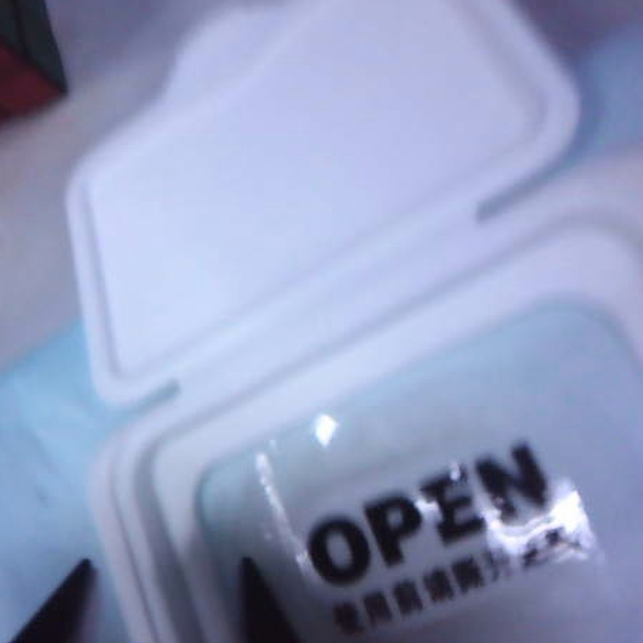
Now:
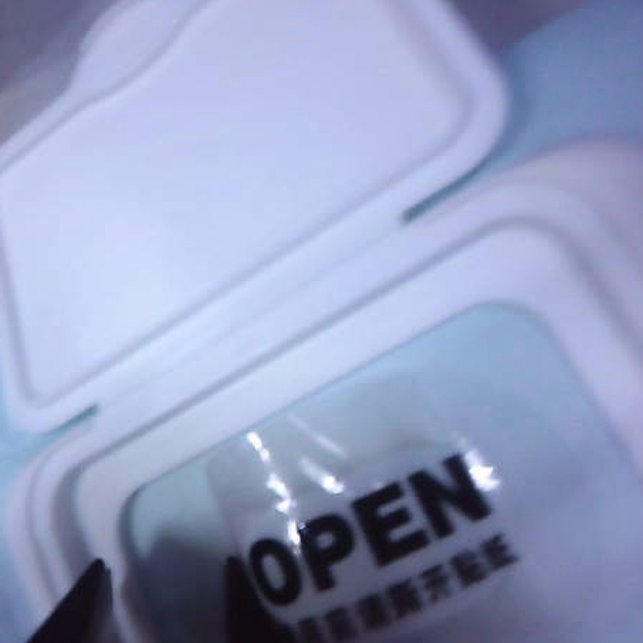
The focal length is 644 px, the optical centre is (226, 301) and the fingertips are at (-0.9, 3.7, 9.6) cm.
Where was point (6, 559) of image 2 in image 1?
[90, 523]
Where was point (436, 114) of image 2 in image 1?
[511, 119]
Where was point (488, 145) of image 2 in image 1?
[559, 148]
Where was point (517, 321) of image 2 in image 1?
[586, 319]
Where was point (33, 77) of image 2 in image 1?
[113, 74]
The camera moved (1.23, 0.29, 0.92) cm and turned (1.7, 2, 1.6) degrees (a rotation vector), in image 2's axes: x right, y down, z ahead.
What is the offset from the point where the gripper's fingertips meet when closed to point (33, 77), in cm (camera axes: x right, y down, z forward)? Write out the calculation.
Same point in image 1: (113, 74)
Lens distortion: small
With the camera's turn undone = (113, 74) rotated by (-1.7, -2, -1.6) degrees = (85, 97)
Shift in x = 85 - 33 = 52 px
Pixels from centre = 85 - 226 = -141 px
Depth = (focal length * move right - pixels from centre * move ahead) / shift = (644 * 1.23 - (-141) * 0.92) / 52 = (792.12 - (-129.72)) / 52 = 921.84 / 52 = 17.7 cm
Right of the camera = (x - centre x) * depth / focal length = (33 - 226) * 17.7 / 644 = -5.3 cm
Down from the camera = (y - centre y) * depth / focal length = (77 - 301) * 17.7 / 644 = -6.2 cm
From the fingertips = (right, down, depth) - fingertips = (-5.3, -6.2, 17.7) - (-0.9, 3.7, 9.6) = (-4.4, -9.9, 8.1) cm
Would the fingertips close on that exact spot? no
